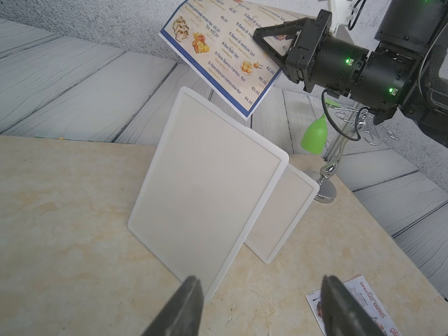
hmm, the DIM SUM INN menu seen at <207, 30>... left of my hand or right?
left

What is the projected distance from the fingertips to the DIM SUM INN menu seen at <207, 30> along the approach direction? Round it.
31 cm

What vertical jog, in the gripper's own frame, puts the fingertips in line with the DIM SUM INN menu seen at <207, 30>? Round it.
up by 10 cm

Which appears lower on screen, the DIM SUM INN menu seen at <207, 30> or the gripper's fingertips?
the gripper's fingertips

